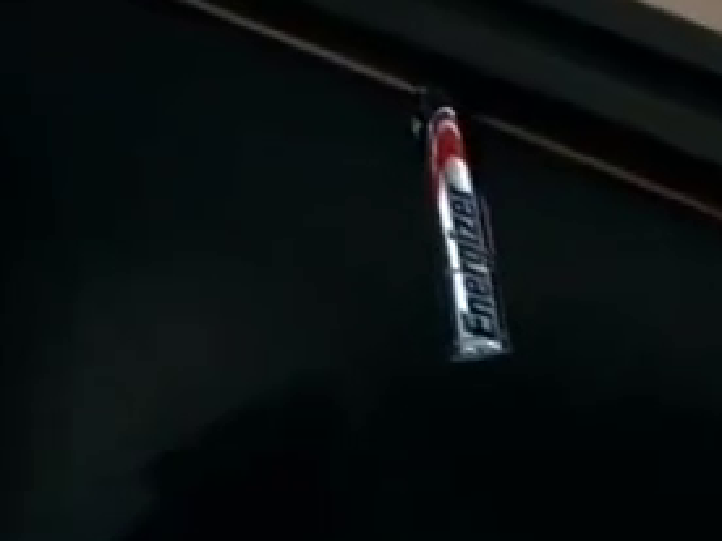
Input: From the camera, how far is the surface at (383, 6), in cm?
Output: 13.1
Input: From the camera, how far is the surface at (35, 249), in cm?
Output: 14.7
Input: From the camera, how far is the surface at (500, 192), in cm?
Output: 13.9
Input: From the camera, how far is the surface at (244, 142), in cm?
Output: 14.5
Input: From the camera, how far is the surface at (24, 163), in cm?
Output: 14.9
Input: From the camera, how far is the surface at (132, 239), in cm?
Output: 14.5
